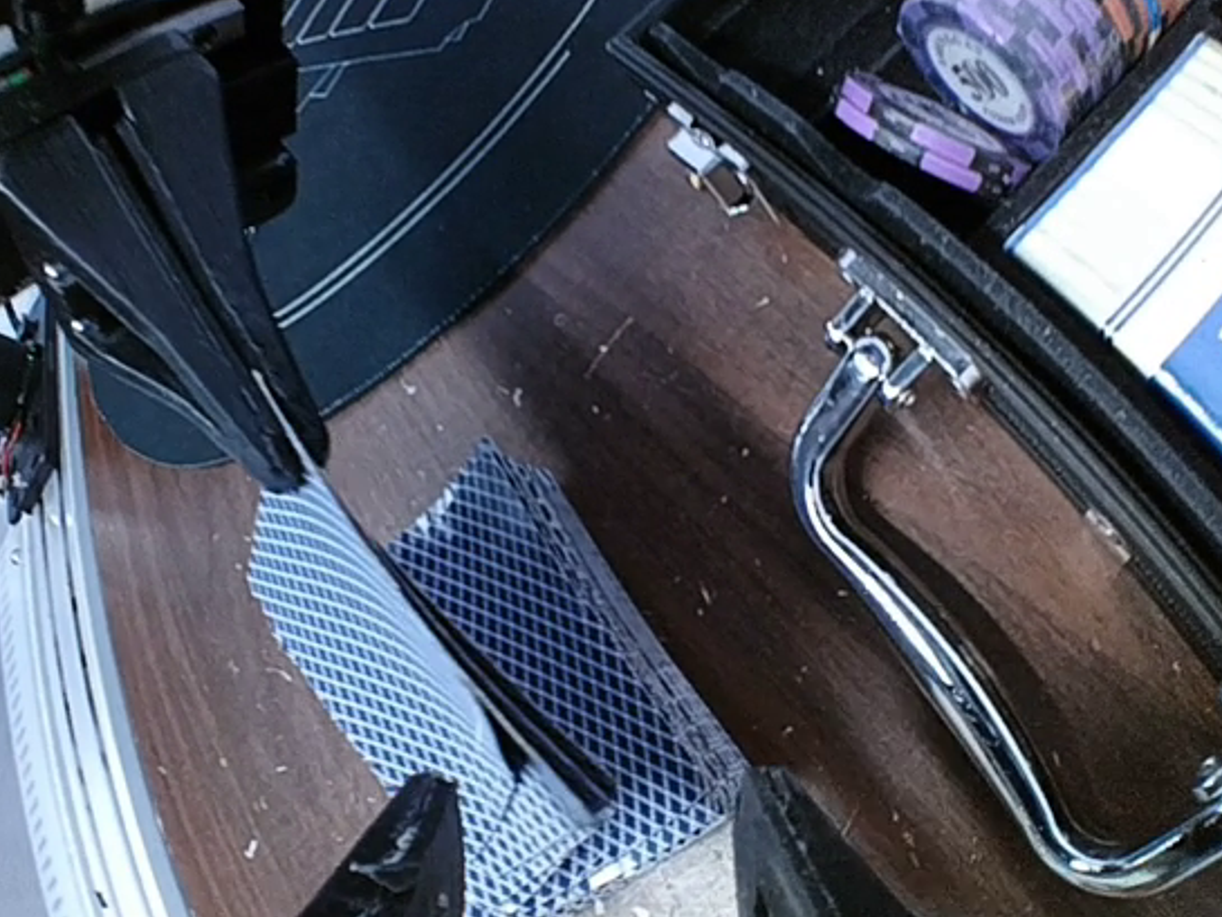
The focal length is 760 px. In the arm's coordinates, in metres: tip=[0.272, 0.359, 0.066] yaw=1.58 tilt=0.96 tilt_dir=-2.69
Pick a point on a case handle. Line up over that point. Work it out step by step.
Case handle: pixel (871, 373)
Spot straight below the gripper: (711, 784)
Offset right in the picture ≈ 0.039 m
Offset up in the picture ≈ 0.066 m
Picture right, in the arm's axes = (cos(yaw), sin(yaw)) = (cos(1.58), sin(1.58)) = (-0.009, 1.000)
Picture up, in the arm's axes = (-sin(yaw), cos(yaw)) = (-1.000, -0.009)
Move = offset right * picture right + offset up * picture up = 0.039 * (-0.009, 1.000) + 0.066 * (-1.000, -0.009) = (-0.066, 0.038) m
Goal = tip + move = (0.272, 0.359) + (-0.066, 0.038) = (0.206, 0.397) m
Length of the move = sqrt((-0.066)^2 + 0.038^2) = 0.076 m
Already lined up (within 0.02 m)? 0.076 >= 0.02, so no
